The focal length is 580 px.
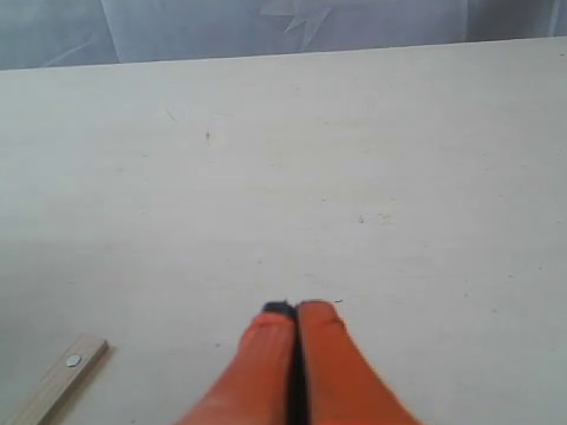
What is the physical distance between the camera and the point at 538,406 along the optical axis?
294 mm

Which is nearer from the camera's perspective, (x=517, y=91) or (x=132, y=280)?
(x=132, y=280)

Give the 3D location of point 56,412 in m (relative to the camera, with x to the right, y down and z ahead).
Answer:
(-0.118, 0.104, 0.315)

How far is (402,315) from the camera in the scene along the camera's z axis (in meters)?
0.35

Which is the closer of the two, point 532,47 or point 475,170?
point 475,170

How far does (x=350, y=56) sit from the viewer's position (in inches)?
25.54

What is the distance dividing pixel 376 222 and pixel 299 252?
62 millimetres

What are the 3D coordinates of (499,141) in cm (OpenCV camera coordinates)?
(18.2, -6.1, 48.7)

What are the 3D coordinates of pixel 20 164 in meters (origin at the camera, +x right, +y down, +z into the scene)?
(-0.228, -0.042, 0.516)

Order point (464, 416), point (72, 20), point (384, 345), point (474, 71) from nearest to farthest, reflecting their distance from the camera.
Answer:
point (464, 416) < point (384, 345) < point (474, 71) < point (72, 20)

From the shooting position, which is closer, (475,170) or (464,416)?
(464,416)

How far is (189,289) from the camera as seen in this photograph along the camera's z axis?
378mm

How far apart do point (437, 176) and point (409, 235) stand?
76 mm

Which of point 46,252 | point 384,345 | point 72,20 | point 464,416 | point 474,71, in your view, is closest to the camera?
point 464,416

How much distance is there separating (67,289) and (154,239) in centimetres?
6.6

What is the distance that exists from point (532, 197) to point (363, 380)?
0.38 metres

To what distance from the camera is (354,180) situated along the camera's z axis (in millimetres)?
459

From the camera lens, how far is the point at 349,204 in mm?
434

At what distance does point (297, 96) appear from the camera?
580 millimetres

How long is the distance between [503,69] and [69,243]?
0.45 metres

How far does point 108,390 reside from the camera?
324mm

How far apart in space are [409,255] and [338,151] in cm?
13.9

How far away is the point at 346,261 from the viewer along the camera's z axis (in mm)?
386
